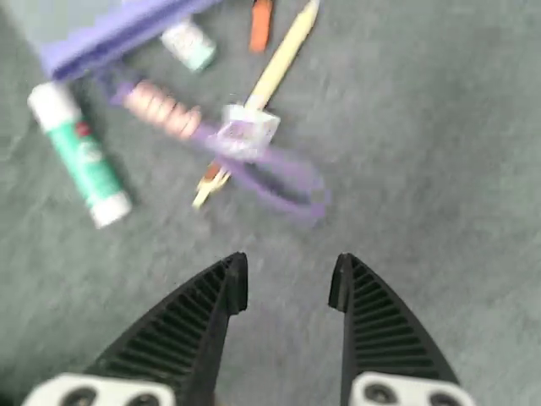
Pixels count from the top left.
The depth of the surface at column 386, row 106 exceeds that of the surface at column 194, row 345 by 6.4 in.
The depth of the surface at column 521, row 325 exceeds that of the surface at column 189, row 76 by 2.1 in.
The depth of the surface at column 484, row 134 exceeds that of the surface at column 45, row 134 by 1.6 in.
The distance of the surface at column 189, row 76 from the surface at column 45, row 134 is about 3.6 in.
